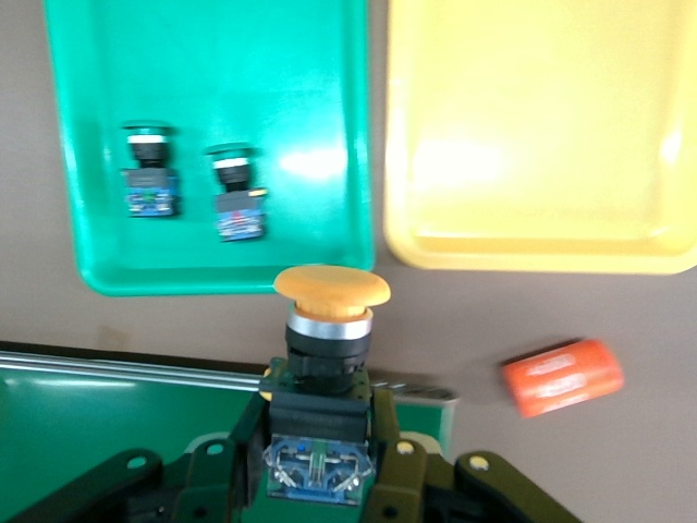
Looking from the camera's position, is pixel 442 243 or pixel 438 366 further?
pixel 438 366

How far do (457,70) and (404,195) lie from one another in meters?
0.11

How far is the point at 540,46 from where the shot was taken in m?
0.34

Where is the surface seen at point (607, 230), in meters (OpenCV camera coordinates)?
(0.220, -0.028, 0.360)

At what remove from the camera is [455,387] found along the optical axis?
0.39 metres

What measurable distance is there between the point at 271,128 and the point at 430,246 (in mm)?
168

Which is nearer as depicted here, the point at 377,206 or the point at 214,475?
the point at 214,475

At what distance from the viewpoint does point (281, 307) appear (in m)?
0.38

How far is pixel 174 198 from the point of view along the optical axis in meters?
0.36

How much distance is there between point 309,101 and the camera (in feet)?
1.16

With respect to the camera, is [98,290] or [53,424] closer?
[53,424]

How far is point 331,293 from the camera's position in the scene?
135mm

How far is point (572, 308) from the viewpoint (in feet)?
1.23

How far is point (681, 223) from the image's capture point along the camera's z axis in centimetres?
34.9

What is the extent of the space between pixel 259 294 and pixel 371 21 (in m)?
0.25

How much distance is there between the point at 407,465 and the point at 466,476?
0.049 feet

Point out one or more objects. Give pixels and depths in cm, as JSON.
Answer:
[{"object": "yellow tray", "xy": [534, 131], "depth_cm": 35.0}]

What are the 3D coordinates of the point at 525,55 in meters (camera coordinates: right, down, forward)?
(0.142, -0.170, 0.342)
